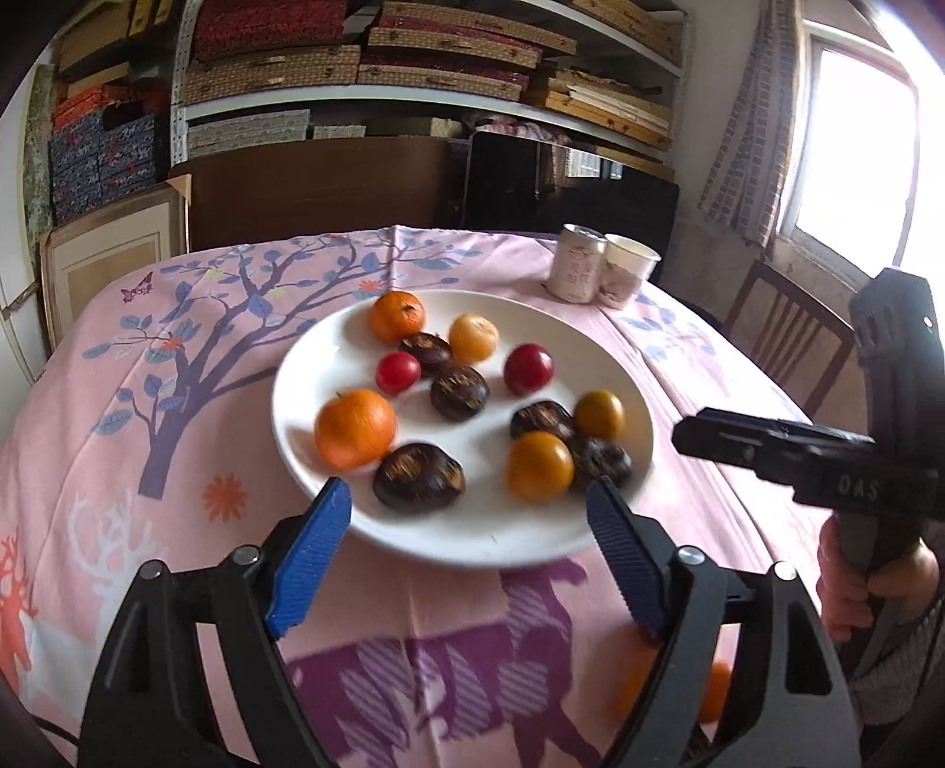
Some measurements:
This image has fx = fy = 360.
(1) How wide is the dark chestnut at 414,478, so I know how far to open the claw, in cm?
Solution: About 4.7 cm.
(2) From this vantage point, how far off is the small red tomato at 398,369, in cm?
Solution: About 24.0 cm.
